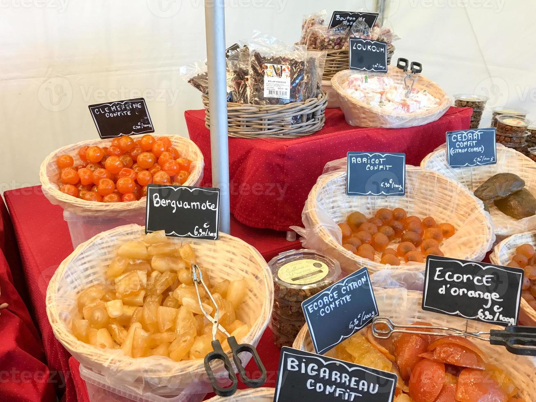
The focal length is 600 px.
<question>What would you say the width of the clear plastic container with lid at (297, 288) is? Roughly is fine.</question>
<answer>around 0.1 m</answer>
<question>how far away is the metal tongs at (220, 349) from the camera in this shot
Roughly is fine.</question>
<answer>around 0.9 m</answer>
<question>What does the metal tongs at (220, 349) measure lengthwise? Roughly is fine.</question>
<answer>around 0.2 m</answer>
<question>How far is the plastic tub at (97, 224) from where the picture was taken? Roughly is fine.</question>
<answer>around 1.3 m</answer>
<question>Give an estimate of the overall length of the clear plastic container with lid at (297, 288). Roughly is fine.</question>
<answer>around 0.2 m</answer>
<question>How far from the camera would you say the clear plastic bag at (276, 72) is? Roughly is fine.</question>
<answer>around 1.5 m</answer>
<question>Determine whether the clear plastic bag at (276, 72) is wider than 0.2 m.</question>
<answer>no</answer>
